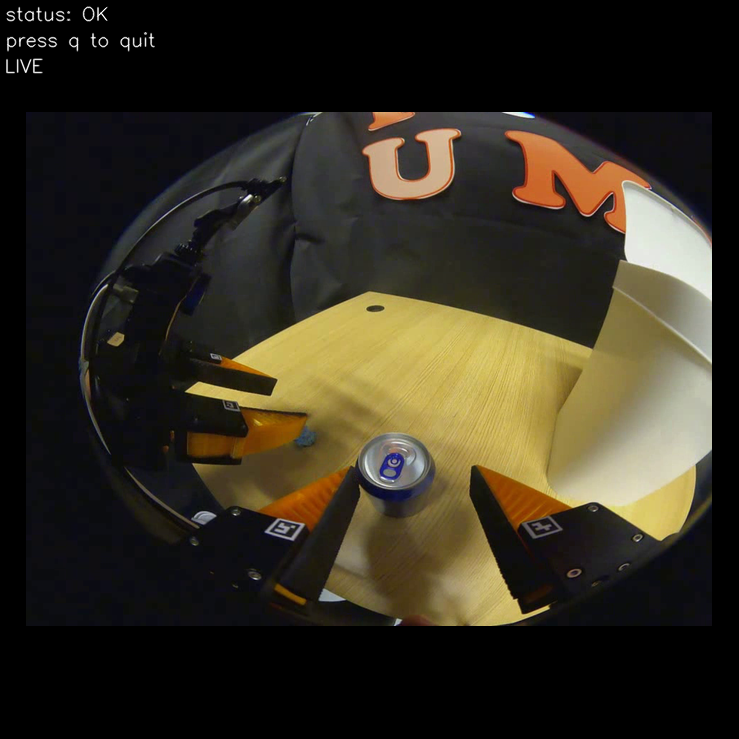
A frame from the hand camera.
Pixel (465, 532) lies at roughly 16.3 cm from the camera.
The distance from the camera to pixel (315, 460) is 26.8 cm.
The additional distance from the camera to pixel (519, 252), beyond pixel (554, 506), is 29.8 cm.
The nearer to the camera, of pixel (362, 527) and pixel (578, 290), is pixel (362, 527).
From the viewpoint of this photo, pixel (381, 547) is 16.6 cm away.
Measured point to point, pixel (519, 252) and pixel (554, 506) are 53.4 cm apart.
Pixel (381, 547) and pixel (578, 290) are 62.4 cm apart.
